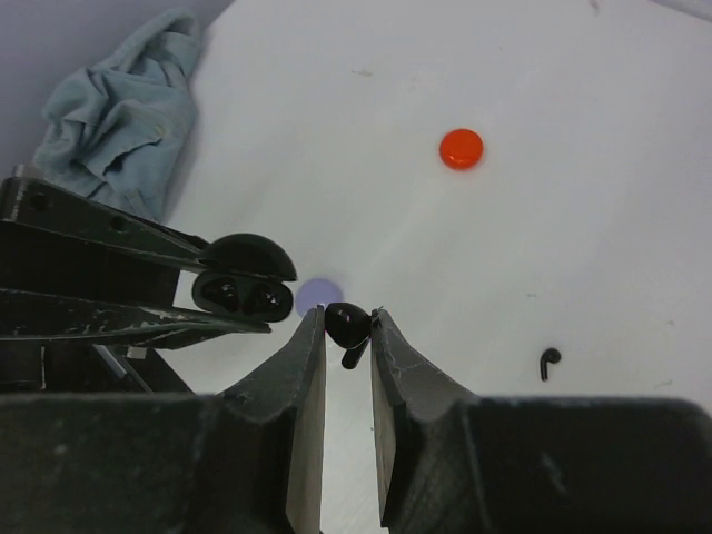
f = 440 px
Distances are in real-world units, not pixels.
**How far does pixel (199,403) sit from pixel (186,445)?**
0.3 cm

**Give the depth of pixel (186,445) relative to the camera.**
3.2 cm

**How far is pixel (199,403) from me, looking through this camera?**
3.4 cm

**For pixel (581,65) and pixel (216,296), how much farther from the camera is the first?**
30.5 cm

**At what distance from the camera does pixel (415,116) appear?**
53.1 cm

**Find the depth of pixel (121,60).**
58.0 cm

